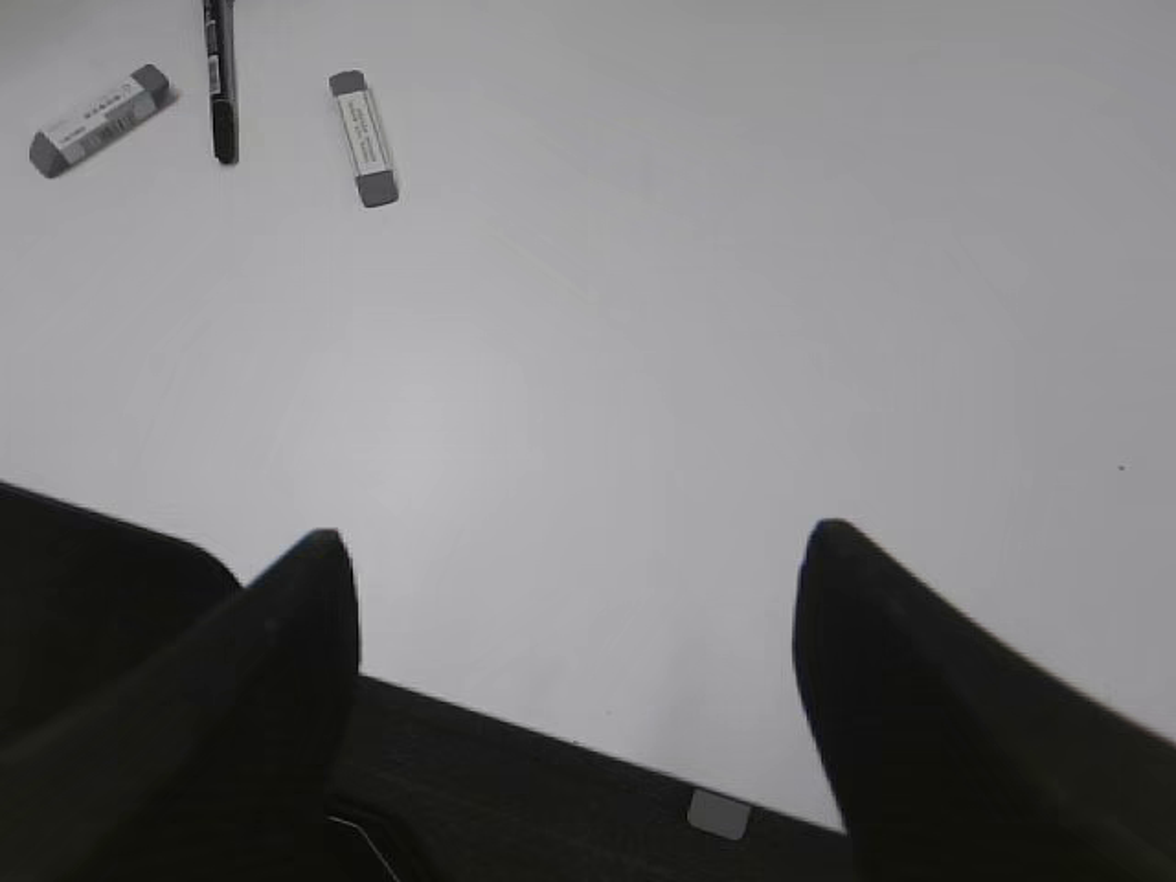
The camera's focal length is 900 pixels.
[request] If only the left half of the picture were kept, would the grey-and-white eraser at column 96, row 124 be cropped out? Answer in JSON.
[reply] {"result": "no"}
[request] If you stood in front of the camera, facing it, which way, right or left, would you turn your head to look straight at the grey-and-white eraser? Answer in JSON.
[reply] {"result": "right"}
